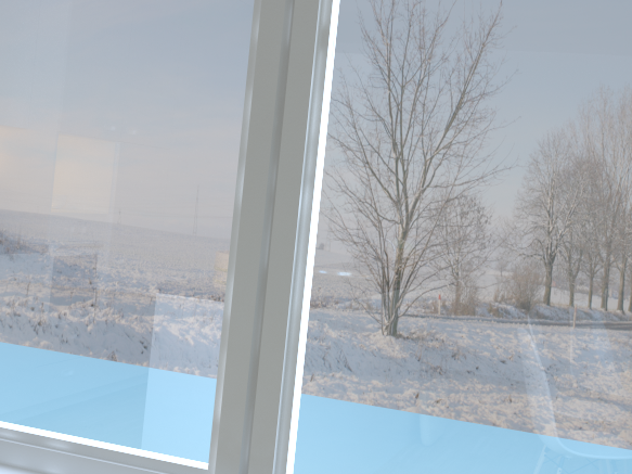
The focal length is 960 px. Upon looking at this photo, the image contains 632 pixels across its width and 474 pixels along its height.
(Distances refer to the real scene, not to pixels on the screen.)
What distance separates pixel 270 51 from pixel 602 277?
0.96m

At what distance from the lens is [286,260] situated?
2.36m

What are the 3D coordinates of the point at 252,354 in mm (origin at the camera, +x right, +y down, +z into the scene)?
(-158, 290, 2401)

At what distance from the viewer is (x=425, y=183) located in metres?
2.27

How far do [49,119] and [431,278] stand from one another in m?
1.14

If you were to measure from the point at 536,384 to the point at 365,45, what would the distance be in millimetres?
897

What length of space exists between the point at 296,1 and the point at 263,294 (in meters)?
0.73

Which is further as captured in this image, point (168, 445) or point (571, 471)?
point (168, 445)

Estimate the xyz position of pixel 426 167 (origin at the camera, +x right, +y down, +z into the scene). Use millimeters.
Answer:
(263, -165, 2270)

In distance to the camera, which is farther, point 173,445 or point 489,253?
point 173,445

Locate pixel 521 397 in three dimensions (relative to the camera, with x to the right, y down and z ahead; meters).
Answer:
(0.47, 0.37, 2.20)

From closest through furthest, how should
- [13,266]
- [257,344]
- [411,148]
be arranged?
[411,148]
[257,344]
[13,266]

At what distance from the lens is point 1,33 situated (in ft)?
8.79

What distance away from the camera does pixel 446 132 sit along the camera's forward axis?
7.39ft

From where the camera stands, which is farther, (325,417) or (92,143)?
(92,143)

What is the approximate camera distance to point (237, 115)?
7.99 ft

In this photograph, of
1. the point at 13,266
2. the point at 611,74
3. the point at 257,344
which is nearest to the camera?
the point at 611,74

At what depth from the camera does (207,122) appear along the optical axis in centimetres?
246

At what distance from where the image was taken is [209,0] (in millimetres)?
2460

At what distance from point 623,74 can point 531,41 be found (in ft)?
0.72

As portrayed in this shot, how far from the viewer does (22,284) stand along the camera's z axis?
266 cm

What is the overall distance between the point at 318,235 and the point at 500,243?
45 cm

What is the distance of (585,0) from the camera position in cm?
214
